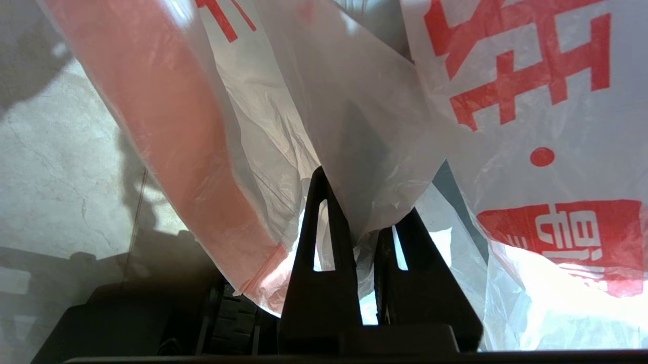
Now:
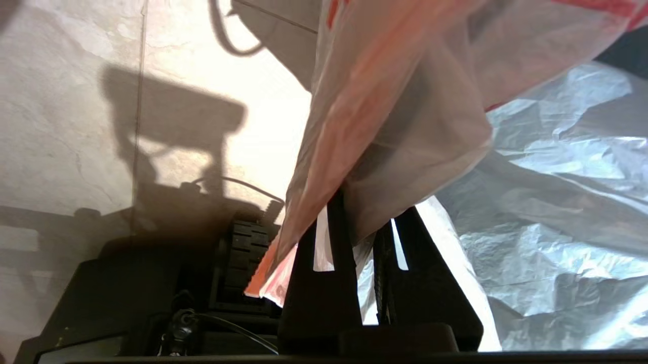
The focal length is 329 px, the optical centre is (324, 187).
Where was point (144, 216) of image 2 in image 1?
[139, 262]
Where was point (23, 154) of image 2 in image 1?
[33, 198]
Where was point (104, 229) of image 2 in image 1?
[97, 274]
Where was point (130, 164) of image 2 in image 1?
[133, 211]
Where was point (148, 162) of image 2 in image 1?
[150, 210]
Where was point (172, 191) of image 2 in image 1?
[170, 239]
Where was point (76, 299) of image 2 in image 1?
[59, 345]
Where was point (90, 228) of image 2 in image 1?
[83, 272]
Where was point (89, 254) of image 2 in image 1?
[78, 299]
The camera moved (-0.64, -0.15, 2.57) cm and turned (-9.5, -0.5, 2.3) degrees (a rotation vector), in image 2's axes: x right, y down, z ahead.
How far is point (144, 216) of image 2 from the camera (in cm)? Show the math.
Match in image 1: (139, 262)
Lens distortion: small
With the camera's turn undone = (139, 262) rotated by (9.5, 0.5, -2.3) degrees = (149, 213)
Parallax in x = 149 - 144 = 5 px, too small to triangulate
Estimated depth ≈ 49.6 cm
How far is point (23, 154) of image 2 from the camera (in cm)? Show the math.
Match in image 1: (33, 198)
Lens distortion: small
With the camera's turn undone = (33, 198) rotated by (9.5, 0.5, -2.3) degrees = (36, 155)
Parallax in x = 36 - 23 = 13 px
Pixels from centre = 36 - 324 = -288 px
Depth = (focal length · move right - pixels from centre · move ahead) / parallax = (329 · (-0.64) - (-288) · 2.57) / 13 = (-210.56 - (-740.16)) / 13 = 529.6 / 13 = 40.7 cm
